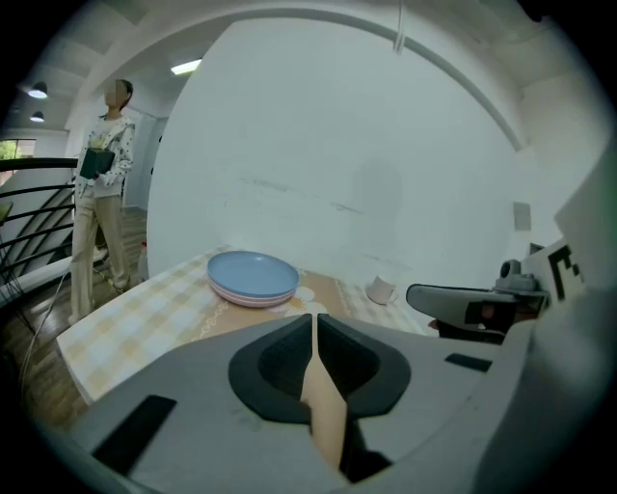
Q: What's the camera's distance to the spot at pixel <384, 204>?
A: 53 cm
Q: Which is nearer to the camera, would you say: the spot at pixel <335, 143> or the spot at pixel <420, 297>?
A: the spot at pixel <420, 297>
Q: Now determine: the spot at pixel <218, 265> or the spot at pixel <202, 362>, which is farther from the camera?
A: the spot at pixel <218, 265>
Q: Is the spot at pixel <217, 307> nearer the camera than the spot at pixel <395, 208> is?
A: yes
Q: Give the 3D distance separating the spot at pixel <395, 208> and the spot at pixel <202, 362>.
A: 65 cm
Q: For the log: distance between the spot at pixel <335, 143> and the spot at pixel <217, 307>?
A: 62 cm
